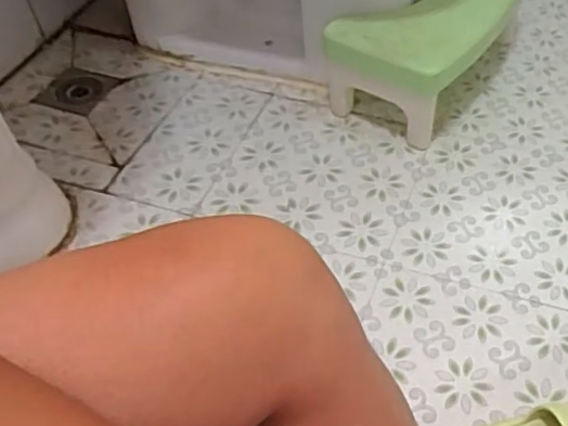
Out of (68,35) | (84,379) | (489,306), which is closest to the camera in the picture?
(84,379)

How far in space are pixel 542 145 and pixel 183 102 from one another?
0.646m

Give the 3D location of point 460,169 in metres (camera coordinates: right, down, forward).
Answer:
(0.292, -0.072, 1.038)

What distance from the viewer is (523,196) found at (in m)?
0.984

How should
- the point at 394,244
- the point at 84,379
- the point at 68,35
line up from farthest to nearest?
the point at 68,35, the point at 394,244, the point at 84,379

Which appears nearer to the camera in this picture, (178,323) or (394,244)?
(178,323)

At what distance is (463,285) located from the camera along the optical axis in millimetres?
889

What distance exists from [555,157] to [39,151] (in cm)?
85.8

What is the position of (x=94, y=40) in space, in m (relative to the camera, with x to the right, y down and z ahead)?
(-0.368, -0.348, 1.412)

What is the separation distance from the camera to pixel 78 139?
1.187 metres

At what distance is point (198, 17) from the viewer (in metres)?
1.356

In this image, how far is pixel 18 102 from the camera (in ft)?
4.191

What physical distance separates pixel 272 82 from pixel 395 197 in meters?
0.356

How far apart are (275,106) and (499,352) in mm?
606

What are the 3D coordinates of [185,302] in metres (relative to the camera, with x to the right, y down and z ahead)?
(-0.050, 0.048, 0.362)

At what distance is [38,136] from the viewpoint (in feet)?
3.934

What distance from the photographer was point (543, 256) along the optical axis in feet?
2.969

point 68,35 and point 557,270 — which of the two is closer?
point 557,270

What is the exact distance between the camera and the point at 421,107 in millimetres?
1074

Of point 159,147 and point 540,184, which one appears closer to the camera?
point 540,184

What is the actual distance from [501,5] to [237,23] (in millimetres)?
540

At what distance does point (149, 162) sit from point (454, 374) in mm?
615

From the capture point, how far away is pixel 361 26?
3.310 ft
